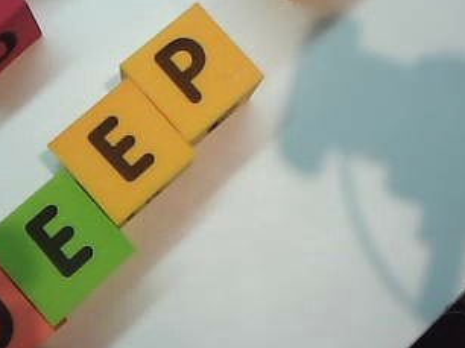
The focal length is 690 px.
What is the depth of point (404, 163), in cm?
38.0
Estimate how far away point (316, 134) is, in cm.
37.9
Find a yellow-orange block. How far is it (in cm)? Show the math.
Pixel: (189, 69)
Edges: (158, 36), (229, 113)
Apparent span = sqrt((229 - 158)^2 + (113 - 36)^2) = 105 px
True span ≈ 5.1 cm
Depth = focal length * true span / apparent span = 690 * 5.1 / 105 = 33.5 cm
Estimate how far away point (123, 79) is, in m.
0.338
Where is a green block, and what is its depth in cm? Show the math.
Pixel: (56, 246)
Edges: (21, 203), (95, 288)
Apparent span = sqrt((95 - 21)^2 + (288 - 203)^2) = 113 px
True span ≈ 5.1 cm
Depth = focal length * true span / apparent span = 690 * 5.1 / 113 = 31.1 cm
